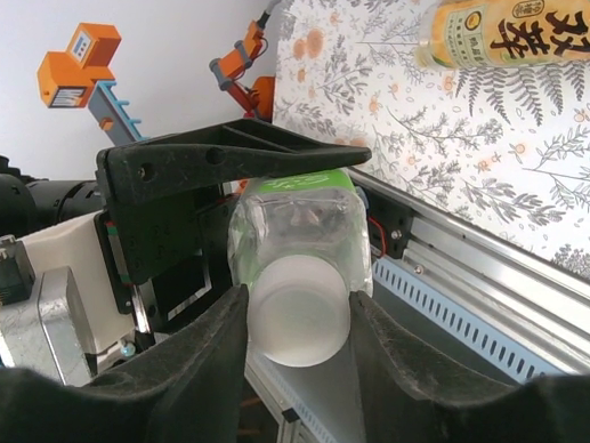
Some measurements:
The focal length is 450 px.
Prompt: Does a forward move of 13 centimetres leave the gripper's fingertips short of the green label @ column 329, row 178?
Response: nope

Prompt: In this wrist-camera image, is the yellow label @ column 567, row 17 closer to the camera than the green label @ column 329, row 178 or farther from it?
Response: farther

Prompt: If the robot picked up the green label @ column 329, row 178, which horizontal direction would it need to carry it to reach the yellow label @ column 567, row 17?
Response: right

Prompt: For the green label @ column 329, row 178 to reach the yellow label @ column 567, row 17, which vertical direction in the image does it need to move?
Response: up

